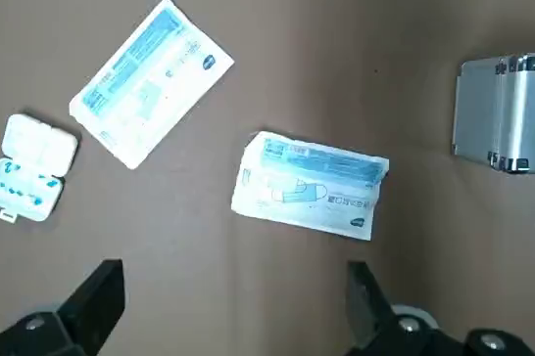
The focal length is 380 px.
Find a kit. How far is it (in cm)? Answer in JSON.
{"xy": [515, 111], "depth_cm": 49.0}
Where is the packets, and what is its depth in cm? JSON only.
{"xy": [310, 186], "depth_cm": 63.3}
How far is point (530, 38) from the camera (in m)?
0.628
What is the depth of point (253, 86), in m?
0.622
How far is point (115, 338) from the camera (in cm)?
66.9
